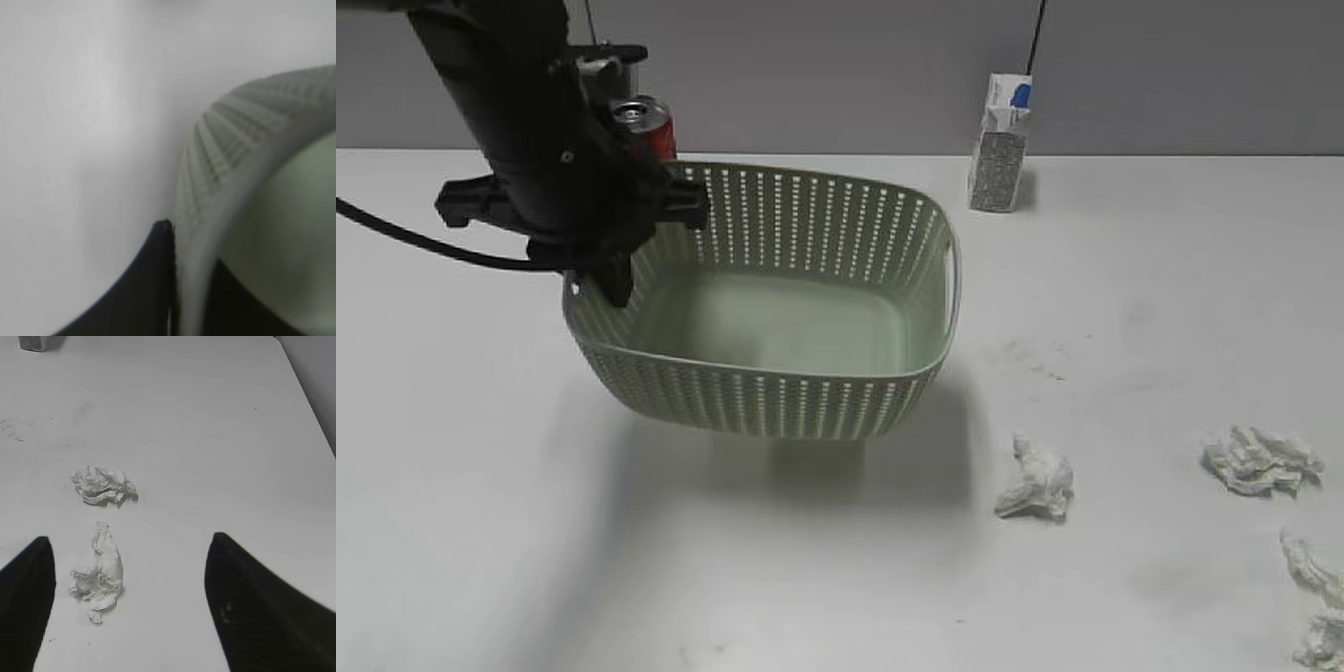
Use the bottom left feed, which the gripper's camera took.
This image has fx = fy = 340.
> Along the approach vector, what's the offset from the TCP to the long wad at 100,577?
14.3 cm
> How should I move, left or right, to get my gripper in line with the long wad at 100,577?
left
